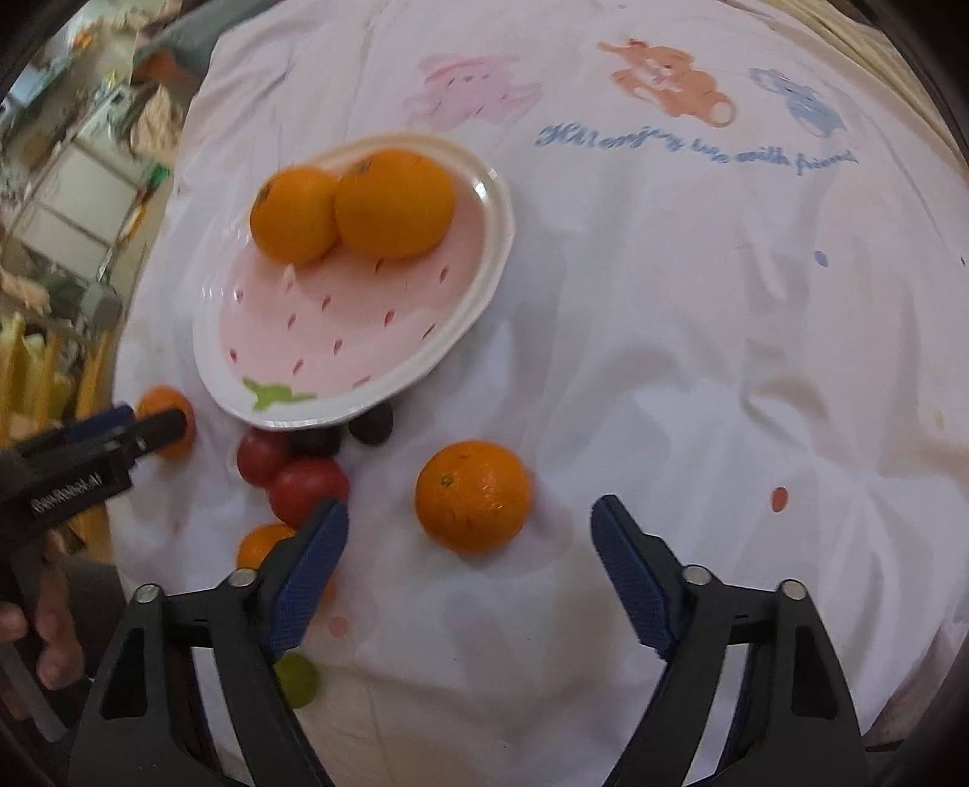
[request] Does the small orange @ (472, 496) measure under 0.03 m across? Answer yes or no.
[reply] no
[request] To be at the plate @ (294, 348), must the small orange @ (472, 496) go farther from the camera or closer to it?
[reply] farther
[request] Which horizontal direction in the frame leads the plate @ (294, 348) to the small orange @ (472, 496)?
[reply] right
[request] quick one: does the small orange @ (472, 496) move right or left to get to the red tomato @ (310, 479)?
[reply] left
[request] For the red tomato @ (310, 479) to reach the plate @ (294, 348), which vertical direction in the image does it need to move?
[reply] up
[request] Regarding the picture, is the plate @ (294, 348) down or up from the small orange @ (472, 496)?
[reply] up
